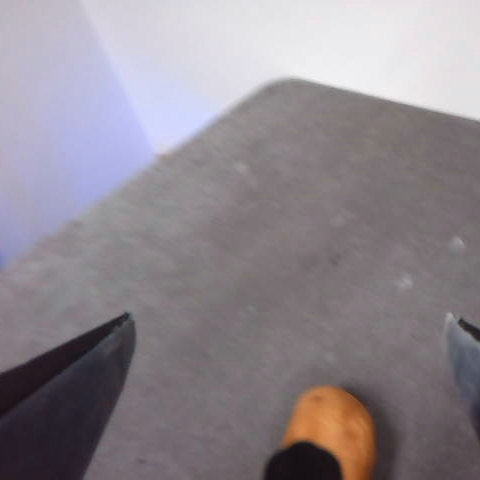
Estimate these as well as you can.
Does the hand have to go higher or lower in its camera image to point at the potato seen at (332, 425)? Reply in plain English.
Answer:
Move down in the image.
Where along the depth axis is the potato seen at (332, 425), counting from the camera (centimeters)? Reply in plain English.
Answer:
Close to 29.8 centimetres.
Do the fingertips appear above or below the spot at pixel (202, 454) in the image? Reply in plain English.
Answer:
The fingertips appear above the spot at pixel (202, 454) in the image.
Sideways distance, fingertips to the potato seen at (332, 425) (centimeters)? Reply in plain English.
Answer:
About 2.3 centimetres right.
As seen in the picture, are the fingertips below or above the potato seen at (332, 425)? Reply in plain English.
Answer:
In the picture, the fingertips are above the potato seen at (332, 425).
